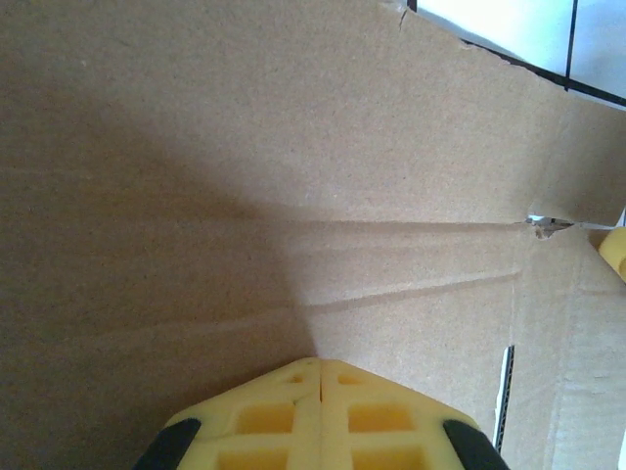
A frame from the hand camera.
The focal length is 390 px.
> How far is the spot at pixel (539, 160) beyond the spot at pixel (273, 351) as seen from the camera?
about 0.06 m
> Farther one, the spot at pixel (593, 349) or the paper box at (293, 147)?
the spot at pixel (593, 349)
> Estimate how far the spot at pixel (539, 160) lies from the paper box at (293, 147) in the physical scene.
about 0.11 m
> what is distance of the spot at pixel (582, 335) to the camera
about 0.20 m
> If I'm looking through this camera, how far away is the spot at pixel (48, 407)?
about 0.06 m
